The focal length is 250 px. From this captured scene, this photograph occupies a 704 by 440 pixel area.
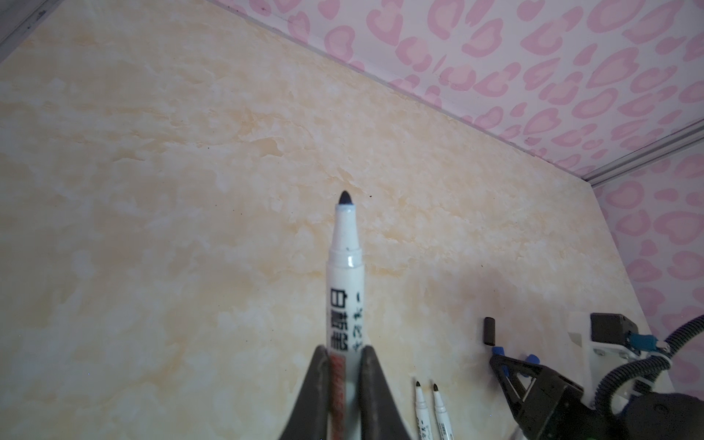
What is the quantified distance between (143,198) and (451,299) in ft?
1.303

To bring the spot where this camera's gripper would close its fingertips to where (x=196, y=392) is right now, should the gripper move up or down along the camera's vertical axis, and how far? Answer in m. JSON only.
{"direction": "down", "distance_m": 0.089}

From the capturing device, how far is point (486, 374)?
0.331 m

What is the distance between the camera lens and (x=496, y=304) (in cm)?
38.5

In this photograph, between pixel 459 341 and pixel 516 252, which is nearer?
pixel 459 341

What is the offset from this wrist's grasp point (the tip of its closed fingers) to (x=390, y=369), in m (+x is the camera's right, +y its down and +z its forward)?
(0.056, 0.111, 0.190)

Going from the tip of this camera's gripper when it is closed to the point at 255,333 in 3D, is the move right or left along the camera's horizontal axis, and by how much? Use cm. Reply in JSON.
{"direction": "left", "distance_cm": 8.6}

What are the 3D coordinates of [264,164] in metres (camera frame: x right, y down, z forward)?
(-0.102, -0.067, 0.320)

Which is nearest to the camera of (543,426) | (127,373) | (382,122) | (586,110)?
(127,373)

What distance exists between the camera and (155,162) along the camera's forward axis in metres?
0.270

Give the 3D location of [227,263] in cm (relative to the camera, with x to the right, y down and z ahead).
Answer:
(-12.1, 4.3, 26.0)

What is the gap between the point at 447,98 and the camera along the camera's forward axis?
545 mm

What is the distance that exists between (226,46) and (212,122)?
14.0 centimetres

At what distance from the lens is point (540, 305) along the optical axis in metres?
0.424

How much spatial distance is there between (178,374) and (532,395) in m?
0.346

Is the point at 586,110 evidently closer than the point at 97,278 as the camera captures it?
No

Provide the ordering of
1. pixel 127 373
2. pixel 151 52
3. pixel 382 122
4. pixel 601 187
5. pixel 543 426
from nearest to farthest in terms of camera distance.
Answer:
pixel 127 373 → pixel 543 426 → pixel 151 52 → pixel 382 122 → pixel 601 187

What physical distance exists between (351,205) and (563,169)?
0.885 m

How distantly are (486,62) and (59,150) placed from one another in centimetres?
64.1

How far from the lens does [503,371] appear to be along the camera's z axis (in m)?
0.316

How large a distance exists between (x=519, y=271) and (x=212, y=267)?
48.2cm

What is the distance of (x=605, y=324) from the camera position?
0.832 ft

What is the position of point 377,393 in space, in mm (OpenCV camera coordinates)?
(10, 46, 69)

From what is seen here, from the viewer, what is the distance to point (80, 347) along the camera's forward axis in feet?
0.644

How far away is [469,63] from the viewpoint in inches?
18.87

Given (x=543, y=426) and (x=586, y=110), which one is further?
(x=586, y=110)

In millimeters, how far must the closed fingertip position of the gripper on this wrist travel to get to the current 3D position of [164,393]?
204
